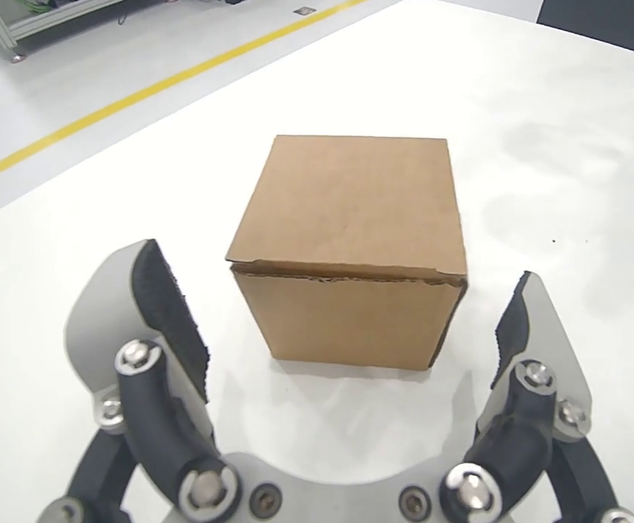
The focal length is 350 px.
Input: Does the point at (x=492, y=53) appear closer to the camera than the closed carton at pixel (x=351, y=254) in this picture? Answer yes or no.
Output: no
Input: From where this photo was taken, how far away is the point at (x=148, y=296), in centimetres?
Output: Its depth is about 9.9 cm.
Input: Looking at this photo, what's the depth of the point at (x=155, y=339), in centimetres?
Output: Approximately 9.1 cm.
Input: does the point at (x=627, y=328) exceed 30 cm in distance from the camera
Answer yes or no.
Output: no
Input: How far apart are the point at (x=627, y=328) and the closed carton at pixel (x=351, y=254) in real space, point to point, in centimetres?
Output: Roughly 17.4 cm.
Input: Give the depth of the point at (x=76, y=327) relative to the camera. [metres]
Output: Depth: 0.091 m.
